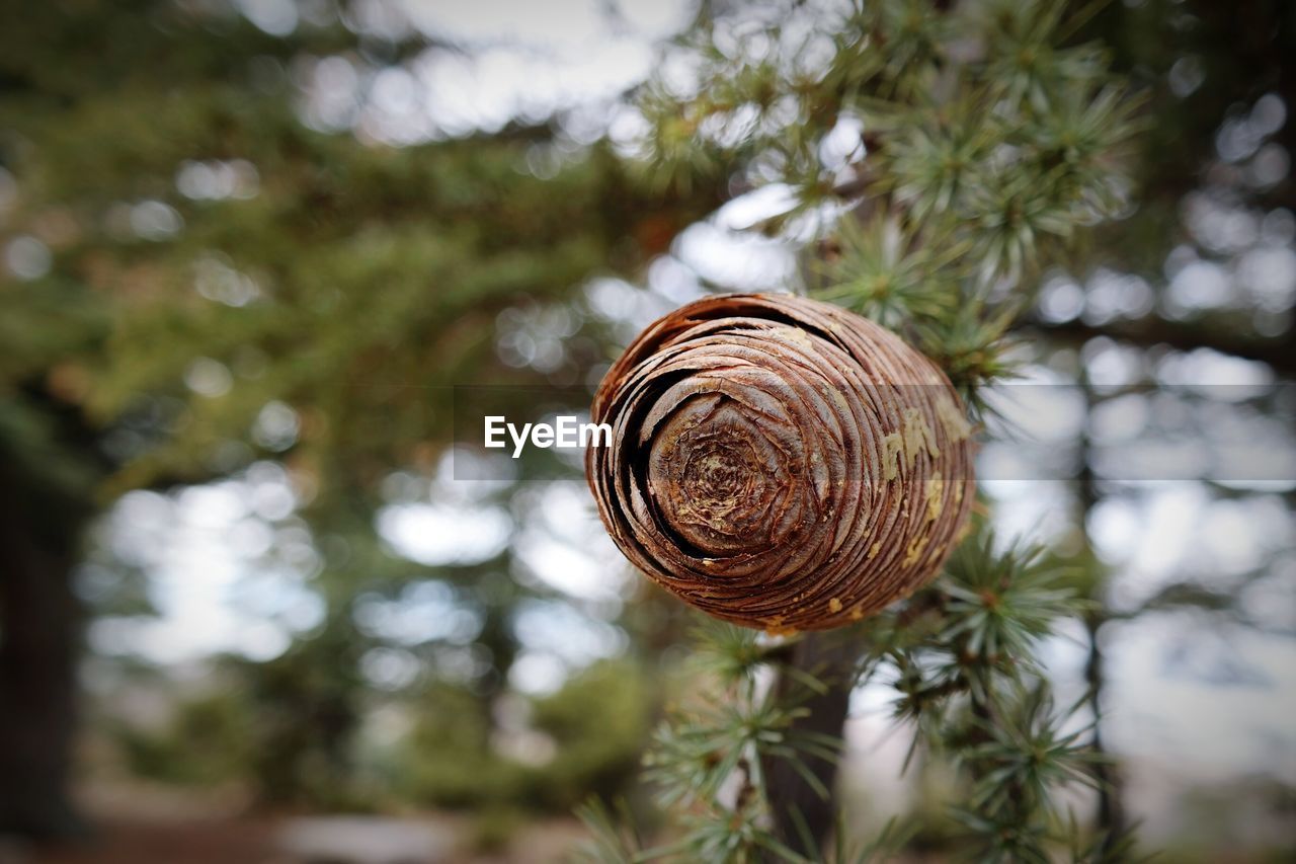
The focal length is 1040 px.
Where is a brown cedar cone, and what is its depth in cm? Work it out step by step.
Position in the image: (781, 461)
Opposite edges: (591, 411), (967, 509)
Size in pixels = √((967 − 591)² + (509 − 411)²) = 389 px
Physical size ≈ 6.5 cm
Distance = focal length × physical size / size in pixels = 1040 × 6.5 / 389 = 17.4 cm
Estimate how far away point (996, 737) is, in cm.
21.8
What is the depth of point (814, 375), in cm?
17.1
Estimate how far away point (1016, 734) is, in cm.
21.3
